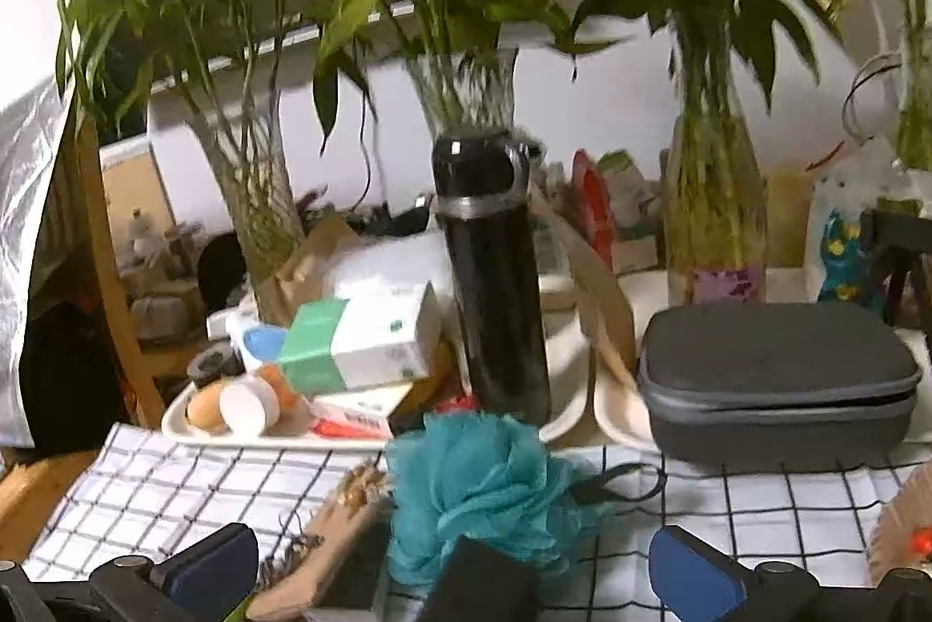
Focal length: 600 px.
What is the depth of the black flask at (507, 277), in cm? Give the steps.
Real size ≈ 6.3 cm
Opposite edges: (453, 280), (538, 276)
Size in pixels = √((538 - 453)² + (280 - 276)²) = 85 px
Distance from the camera = focal length · real size / size in pixels = 600 · 6.3 / 85 = 44.5 cm
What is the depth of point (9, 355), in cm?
59.7
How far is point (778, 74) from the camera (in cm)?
81.2
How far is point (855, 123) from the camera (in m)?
0.779
